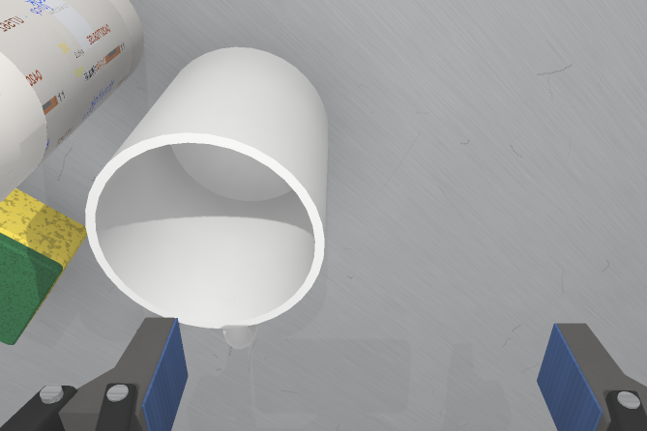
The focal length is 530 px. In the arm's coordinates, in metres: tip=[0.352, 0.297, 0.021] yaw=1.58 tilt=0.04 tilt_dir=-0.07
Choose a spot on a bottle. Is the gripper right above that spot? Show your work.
Bottle: at (11, 91)
Spot straight below the gripper: (353, 164)
Error right in the picture ≈ -0.089 m
Error up in the picture ≈ 0.068 m
Picture right, in the arm's axes = (cos(yaw), sin(yaw)) = (cos(1.58), sin(1.58)) = (-0.009, 1.000)
Picture up, in the arm's axes = (-sin(yaw), cos(yaw)) = (-1.000, -0.009)
Move = error right × picture right + error up × picture up = -0.089 × (-0.009, 1.000) + 0.068 × (-1.000, -0.009) = (-0.067, -0.090) m
Target = tip + move = (0.352, 0.297) + (-0.067, -0.090) = (0.285, 0.207) m
Length of the move = √((-0.067)² + (-0.090)²) = 0.112 m
Lined up (within 0.02 m)? 0.112 ≥ 0.02, so no
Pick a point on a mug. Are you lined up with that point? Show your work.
Mug: at (218, 201)
Spot straight below the gripper: (353, 164)
Error right in the picture ≈ -0.063 m
Error up in the picture ≈ -0.014 m
Picture right, in the arm's axes = (cos(yaw), sin(yaw)) = (cos(1.58), sin(1.58)) = (-0.009, 1.000)
Picture up, in the arm's axes = (-sin(yaw), cos(yaw)) = (-1.000, -0.009)
Move = error right × picture right + error up × picture up = -0.063 × (-0.009, 1.000) + (-0.014) × (-1.000, -0.009) = (0.015, -0.063) m
Target = tip + move = (0.352, 0.297) + (0.015, -0.063) = (0.367, 0.234) m
Length of the move = √(0.015² + (-0.063)²) = 0.065 m
Lined up (within 0.02 m)? 0.065 ≥ 0.02, so no
